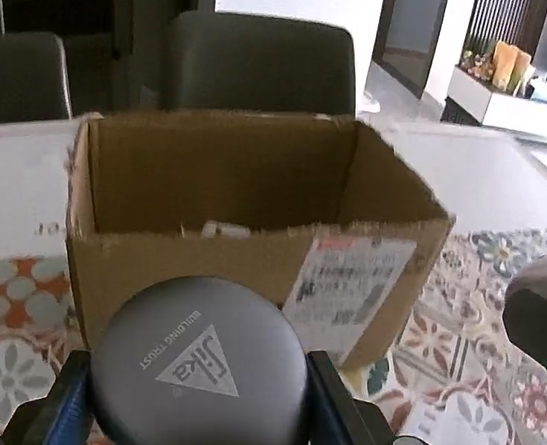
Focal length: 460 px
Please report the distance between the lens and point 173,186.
378 mm
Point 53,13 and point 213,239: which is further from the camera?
Point 53,13
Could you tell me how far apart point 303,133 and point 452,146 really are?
484 mm
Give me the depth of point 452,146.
761 mm
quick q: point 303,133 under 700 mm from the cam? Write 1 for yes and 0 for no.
1
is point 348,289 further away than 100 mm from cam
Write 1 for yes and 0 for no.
1
